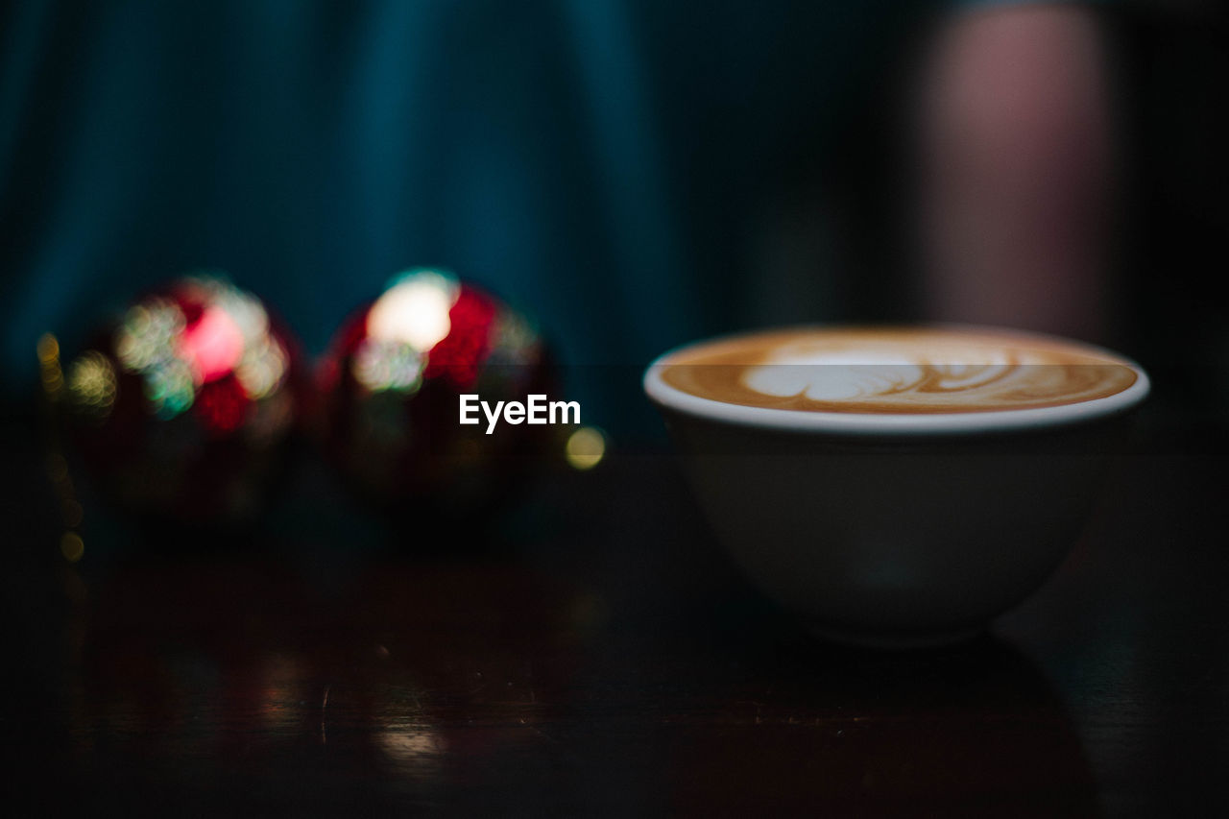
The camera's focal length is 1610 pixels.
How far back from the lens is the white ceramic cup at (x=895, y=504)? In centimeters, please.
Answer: 33.6 centimeters
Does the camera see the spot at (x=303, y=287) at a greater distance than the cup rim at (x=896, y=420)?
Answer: Yes
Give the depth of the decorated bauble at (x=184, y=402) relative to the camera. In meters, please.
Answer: 0.424 meters
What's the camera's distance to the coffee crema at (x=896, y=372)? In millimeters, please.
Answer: 370 millimeters
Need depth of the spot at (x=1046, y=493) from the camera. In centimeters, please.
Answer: 33.9 centimeters
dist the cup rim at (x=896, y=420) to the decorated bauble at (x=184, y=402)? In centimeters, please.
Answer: 19.6 centimeters
